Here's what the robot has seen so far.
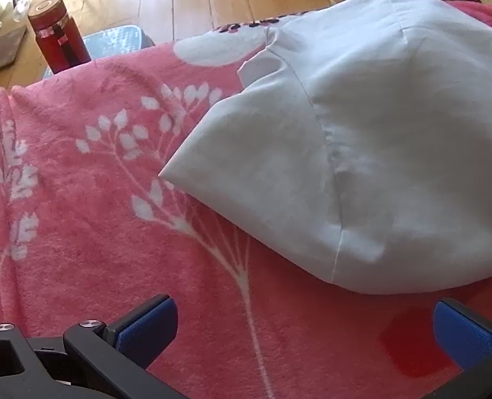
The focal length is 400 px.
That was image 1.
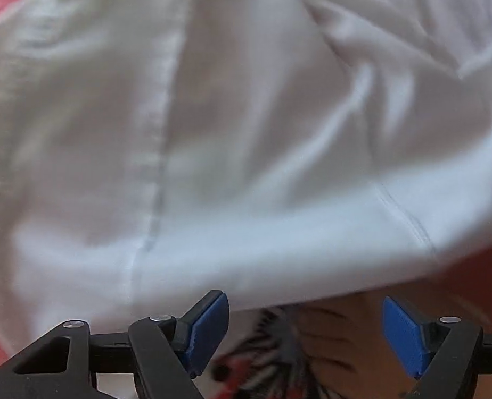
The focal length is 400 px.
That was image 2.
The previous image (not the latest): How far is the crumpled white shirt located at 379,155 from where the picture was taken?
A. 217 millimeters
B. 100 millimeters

A

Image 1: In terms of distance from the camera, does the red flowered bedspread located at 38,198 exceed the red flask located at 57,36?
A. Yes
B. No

B

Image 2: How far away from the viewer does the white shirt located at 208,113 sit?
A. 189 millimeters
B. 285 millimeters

A

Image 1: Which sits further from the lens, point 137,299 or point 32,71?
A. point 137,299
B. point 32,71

B

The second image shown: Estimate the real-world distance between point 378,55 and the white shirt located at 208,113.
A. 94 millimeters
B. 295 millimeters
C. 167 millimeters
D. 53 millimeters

A

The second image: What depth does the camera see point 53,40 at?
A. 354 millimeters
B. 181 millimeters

B

